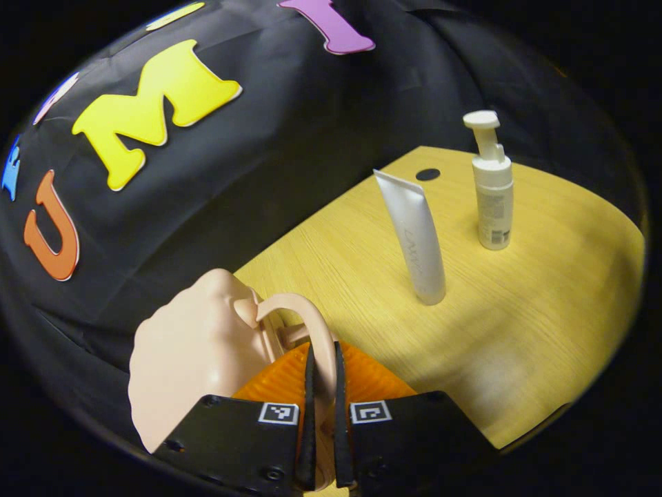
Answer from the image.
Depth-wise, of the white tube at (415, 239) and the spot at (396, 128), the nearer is the white tube at (415, 239).
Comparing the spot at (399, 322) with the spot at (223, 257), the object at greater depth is the spot at (223, 257).
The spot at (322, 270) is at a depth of 0.35 metres.
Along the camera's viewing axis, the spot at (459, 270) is 0.23 metres out.
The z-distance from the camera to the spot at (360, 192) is 0.46 metres.
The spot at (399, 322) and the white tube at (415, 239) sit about 0.12 metres from each other.
